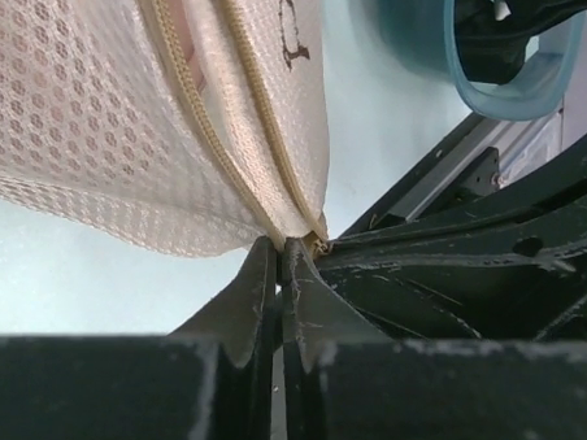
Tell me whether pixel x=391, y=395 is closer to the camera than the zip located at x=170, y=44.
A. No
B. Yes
B. Yes
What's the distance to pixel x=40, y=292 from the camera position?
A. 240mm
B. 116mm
A. 240mm
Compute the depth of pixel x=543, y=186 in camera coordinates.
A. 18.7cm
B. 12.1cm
A. 18.7cm
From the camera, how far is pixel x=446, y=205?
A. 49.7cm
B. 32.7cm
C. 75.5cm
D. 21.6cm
A. 49.7cm
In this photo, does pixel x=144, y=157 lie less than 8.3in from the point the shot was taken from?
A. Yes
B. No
A. Yes
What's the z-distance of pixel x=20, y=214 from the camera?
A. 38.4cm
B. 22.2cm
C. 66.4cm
B. 22.2cm
